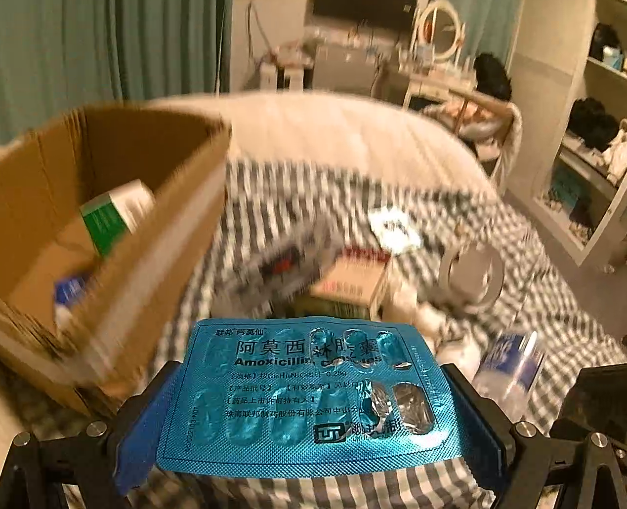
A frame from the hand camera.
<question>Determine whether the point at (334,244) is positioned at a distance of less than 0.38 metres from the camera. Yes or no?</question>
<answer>Yes.</answer>
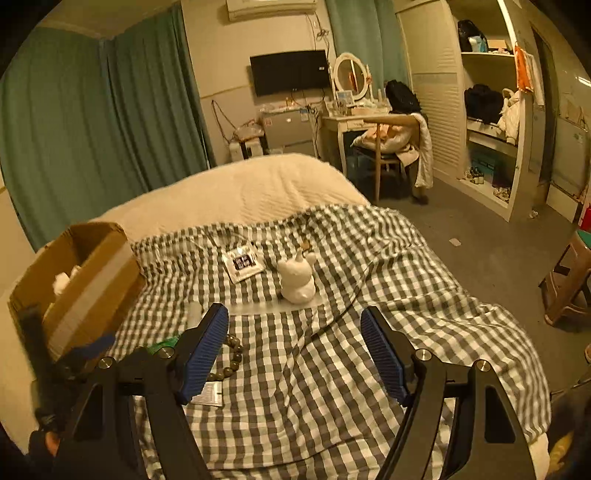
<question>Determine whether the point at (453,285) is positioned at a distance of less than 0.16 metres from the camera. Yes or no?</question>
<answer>No.</answer>
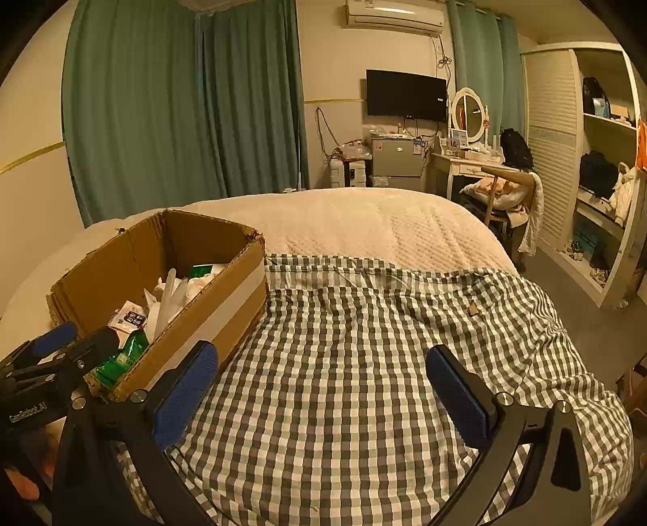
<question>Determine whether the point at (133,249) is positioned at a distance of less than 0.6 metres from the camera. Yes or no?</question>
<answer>Yes.</answer>
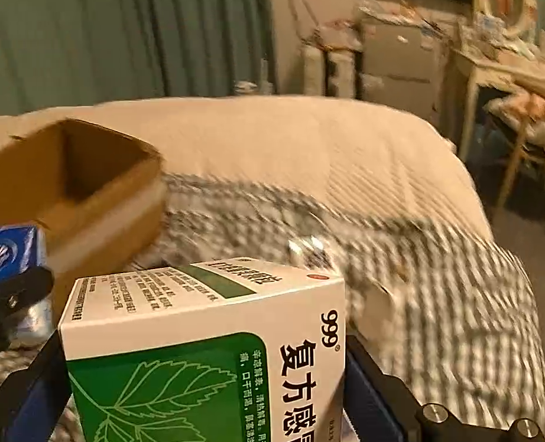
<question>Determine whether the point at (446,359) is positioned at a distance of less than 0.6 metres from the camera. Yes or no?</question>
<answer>Yes.</answer>
